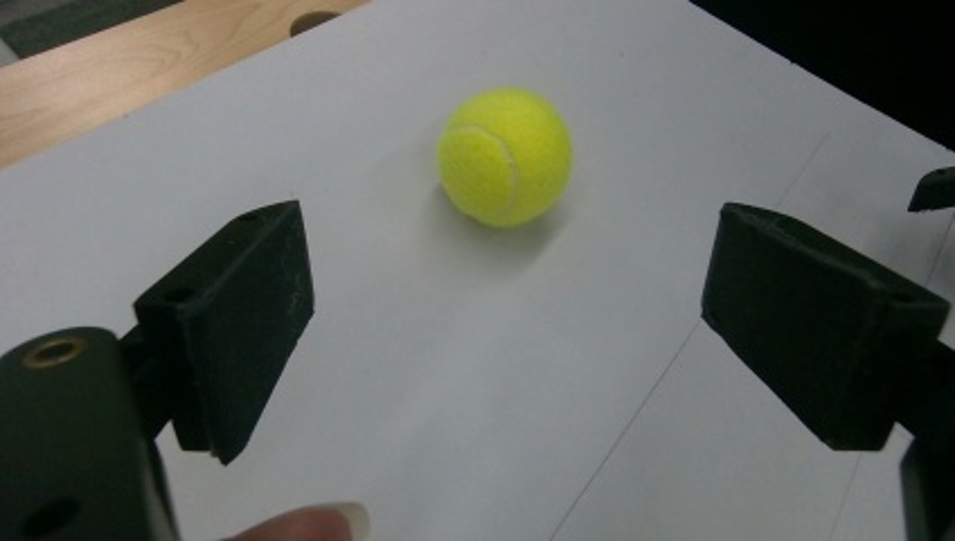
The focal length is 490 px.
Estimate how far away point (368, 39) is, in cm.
32.6
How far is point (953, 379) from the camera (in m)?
0.06
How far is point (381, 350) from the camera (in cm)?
21.8
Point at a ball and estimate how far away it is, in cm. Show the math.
Pixel: (505, 156)
Endpoints: (504, 89), (504, 226)
Size in pixels = 226 − 89 = 137 px
Real size ≈ 6.4 cm
Depth = focal length × real size ÷ size in pixels = 490 × 6.4 ÷ 137 = 22.9 cm
